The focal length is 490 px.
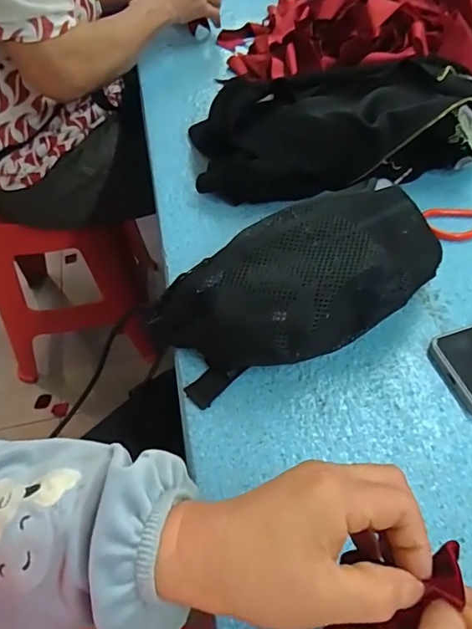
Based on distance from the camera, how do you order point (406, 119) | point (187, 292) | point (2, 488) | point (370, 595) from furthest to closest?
1. point (406, 119)
2. point (187, 292)
3. point (2, 488)
4. point (370, 595)

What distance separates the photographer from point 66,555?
245mm

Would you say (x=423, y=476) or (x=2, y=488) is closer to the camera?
(x=2, y=488)

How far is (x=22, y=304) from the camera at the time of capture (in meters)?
1.039

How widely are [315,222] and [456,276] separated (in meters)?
0.177

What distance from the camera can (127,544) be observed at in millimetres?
234

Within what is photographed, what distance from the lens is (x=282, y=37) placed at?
706mm

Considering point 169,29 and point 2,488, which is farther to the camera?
point 169,29

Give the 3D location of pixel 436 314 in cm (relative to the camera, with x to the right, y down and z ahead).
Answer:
(18.8, 0.0, 44.9)

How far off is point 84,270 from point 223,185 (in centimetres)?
97.3

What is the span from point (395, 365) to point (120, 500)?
269 millimetres

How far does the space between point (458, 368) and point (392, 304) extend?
81 millimetres

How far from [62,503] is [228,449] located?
0.490ft

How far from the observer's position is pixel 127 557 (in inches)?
9.21

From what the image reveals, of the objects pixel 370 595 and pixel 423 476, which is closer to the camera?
pixel 370 595

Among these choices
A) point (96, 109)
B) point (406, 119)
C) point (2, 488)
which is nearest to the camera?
point (2, 488)

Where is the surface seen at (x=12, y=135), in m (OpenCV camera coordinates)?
(-0.330, -0.265, 0.720)

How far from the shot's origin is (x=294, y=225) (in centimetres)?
39.6

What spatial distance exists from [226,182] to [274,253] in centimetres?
18.0

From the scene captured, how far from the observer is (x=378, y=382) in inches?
16.15

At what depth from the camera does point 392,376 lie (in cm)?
41.3

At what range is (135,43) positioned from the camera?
25.27 inches

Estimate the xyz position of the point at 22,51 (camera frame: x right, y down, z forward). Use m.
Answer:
(-0.254, -0.314, 0.573)
